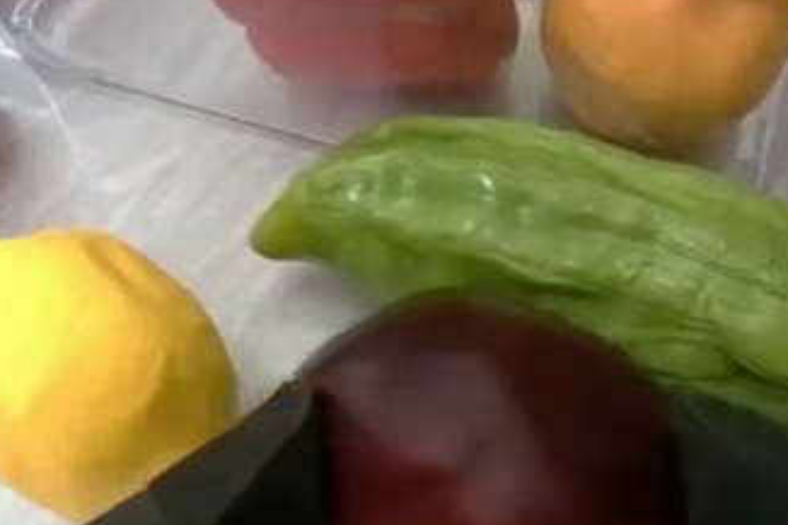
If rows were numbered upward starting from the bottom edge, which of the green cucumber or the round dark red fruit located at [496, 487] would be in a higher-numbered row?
the green cucumber
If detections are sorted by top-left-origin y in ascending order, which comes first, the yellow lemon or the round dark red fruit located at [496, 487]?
the yellow lemon
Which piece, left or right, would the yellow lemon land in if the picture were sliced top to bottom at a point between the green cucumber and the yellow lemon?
left
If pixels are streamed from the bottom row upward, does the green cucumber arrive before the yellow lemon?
no
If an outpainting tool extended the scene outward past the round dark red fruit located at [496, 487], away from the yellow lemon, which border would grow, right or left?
right
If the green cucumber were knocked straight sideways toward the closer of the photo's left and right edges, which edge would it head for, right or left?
right
